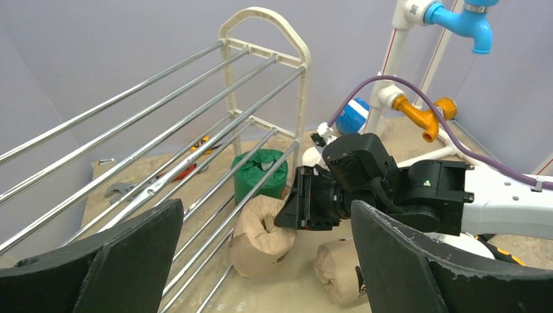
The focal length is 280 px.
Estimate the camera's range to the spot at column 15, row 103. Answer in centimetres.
52 centimetres

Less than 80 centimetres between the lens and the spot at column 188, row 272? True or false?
True

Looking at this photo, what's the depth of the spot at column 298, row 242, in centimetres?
62 centimetres

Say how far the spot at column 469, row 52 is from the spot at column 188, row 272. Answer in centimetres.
100 centimetres

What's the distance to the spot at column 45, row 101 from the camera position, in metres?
0.61 metres

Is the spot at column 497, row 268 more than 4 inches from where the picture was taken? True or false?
False

